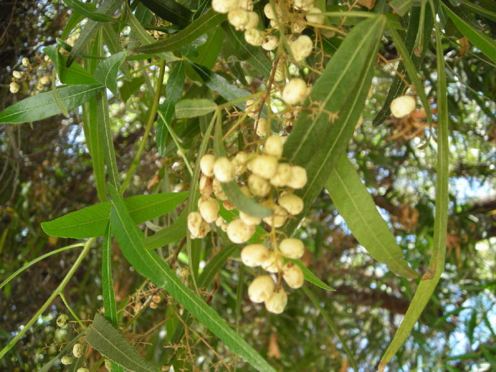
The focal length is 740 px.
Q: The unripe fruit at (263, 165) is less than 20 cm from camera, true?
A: Yes
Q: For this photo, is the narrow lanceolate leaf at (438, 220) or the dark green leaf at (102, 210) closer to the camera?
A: narrow lanceolate leaf
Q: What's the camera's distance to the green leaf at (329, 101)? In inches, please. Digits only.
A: 6.1
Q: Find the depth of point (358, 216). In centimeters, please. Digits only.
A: 17.0
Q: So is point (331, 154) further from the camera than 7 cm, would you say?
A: Yes
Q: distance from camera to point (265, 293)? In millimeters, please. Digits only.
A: 151
